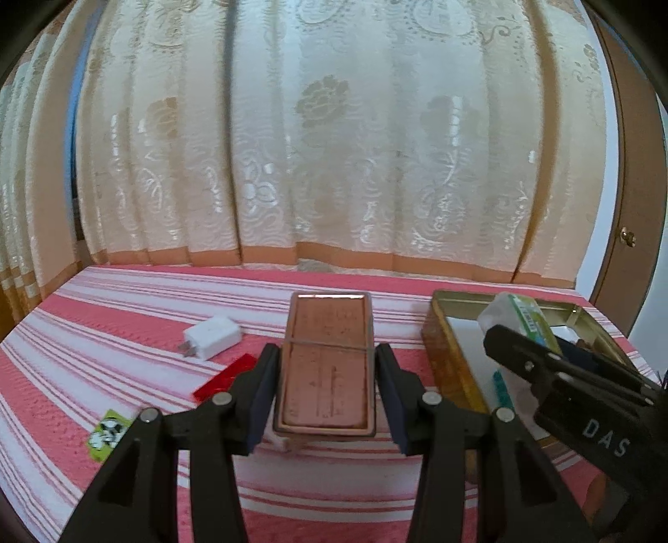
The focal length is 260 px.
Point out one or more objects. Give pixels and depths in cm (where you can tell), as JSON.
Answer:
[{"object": "wooden door", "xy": [635, 209]}, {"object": "green printed card", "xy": [109, 432]}, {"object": "tin", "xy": [443, 347], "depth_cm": 20.6}, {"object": "copper-brown rectangular case", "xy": [328, 368], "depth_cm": 10.5}, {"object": "white charger plug", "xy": [213, 336], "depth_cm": 21.7}, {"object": "cream curtain", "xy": [334, 146], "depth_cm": 31.9}]

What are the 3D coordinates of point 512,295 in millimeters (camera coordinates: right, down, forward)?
(106, 6, 118)

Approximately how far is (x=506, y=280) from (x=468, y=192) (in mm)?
206

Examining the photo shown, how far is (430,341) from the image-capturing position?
23.9 centimetres

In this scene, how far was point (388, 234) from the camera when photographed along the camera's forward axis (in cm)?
37.4

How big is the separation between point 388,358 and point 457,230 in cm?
34.7

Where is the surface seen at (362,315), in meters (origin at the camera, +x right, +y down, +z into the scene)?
(0.017, 0.015, 0.121)

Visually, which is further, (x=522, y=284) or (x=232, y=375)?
(x=522, y=284)

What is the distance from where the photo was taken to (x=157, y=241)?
371 millimetres

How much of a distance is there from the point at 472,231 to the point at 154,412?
0.45 metres

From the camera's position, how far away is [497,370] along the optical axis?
19.8cm

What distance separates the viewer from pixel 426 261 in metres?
0.40

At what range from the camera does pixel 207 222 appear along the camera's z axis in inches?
14.00

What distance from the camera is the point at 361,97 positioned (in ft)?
0.88

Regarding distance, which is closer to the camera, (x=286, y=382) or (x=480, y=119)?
(x=286, y=382)

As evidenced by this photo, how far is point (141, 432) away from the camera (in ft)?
0.17

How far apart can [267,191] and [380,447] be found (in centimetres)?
32.5

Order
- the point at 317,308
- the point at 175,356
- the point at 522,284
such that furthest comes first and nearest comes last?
the point at 522,284 > the point at 175,356 > the point at 317,308
